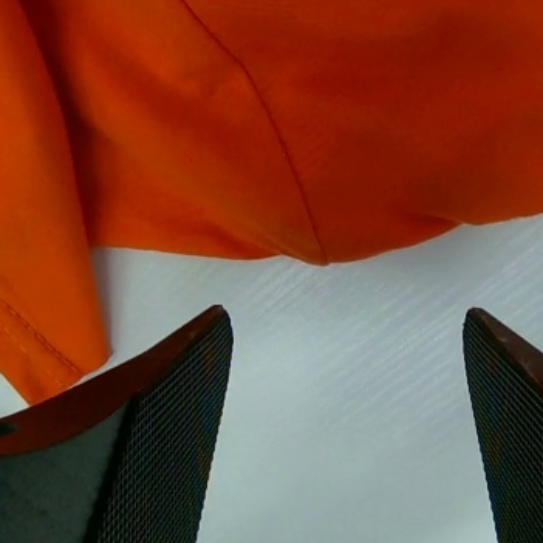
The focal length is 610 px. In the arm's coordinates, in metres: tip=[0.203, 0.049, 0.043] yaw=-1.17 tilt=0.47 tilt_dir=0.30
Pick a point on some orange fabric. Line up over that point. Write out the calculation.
Orange fabric: at (316, 70)
Spot straight below the gripper: (340, 263)
Error right in the image ≈ -0.005 m
Error up in the image ≈ 0.057 m
Image right, in the arm's axes = (cos(yaw), sin(yaw)) = (cos(-1.17), sin(-1.17)) = (0.390, -0.921)
Image up, in the arm's axes = (-sin(yaw), cos(yaw)) = (0.921, 0.390)
Move = error right × image right + error up × image up = -0.005 × (0.390, -0.921) + 0.057 × (0.921, 0.390) = (0.051, 0.027) m
Target = tip + move = (0.203, 0.049) + (0.051, 0.027) = (0.254, 0.076) m
Length of the move = √(0.051² + 0.027²) = 0.058 m
Lined up before the move (within 0.02 m)? 0.058 ≥ 0.02, so no
